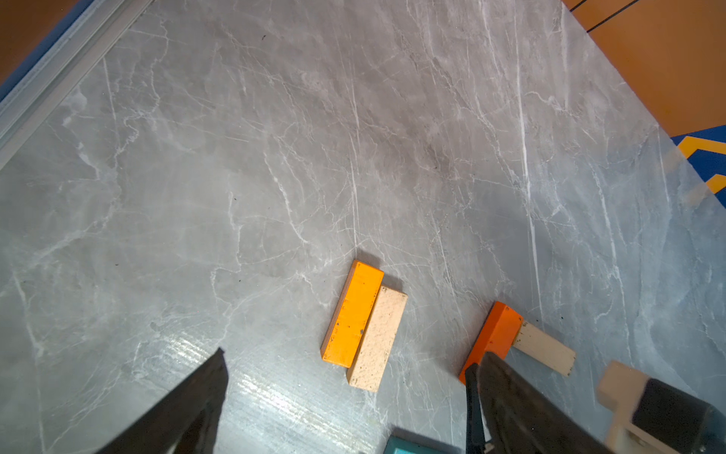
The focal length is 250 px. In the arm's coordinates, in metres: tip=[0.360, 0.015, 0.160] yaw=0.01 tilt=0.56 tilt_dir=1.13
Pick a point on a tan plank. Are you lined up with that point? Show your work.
Tan plank: pixel (366, 369)
Where the gripper would land: (313, 286)
Offset right in the image ≈ 0.048 m
Offset up in the image ≈ -0.071 m
Image right, in the arm's axes = (cos(yaw), sin(yaw)) = (cos(0.01), sin(0.01)) = (1.000, 0.010)
Image up, in the arm's axes = (-sin(yaw), cos(yaw)) = (-0.010, 1.000)
Move = offset right × image right + offset up × image up = 0.048 × (1.000, 0.010) + (-0.071) × (-0.010, 1.000) = (0.049, -0.071) m
Target = tip + move = (0.360, 0.015) + (0.049, -0.071) = (0.409, -0.056) m
Length of the move = √(0.049² + (-0.071)²) = 0.086 m
Lined up (within 0.02 m)? 0.086 ≥ 0.02, so no
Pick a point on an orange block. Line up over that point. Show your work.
Orange block: pixel (503, 324)
Where the gripper would land: (313, 286)
Offset right in the image ≈ 0.197 m
Offset up in the image ≈ -0.044 m
Image right, in the arm's axes = (cos(yaw), sin(yaw)) = (cos(0.01), sin(0.01)) = (1.000, 0.010)
Image up, in the arm's axes = (-sin(yaw), cos(yaw)) = (-0.010, 1.000)
Move = offset right × image right + offset up × image up = 0.197 × (1.000, 0.010) + (-0.044) × (-0.010, 1.000) = (0.197, -0.042) m
Target = tip + move = (0.360, 0.015) + (0.197, -0.042) = (0.557, -0.027) m
Length of the move = √(0.197² + (-0.042)²) = 0.201 m
Lined up before the move (within 0.02 m)? 0.201 ≥ 0.02, so no
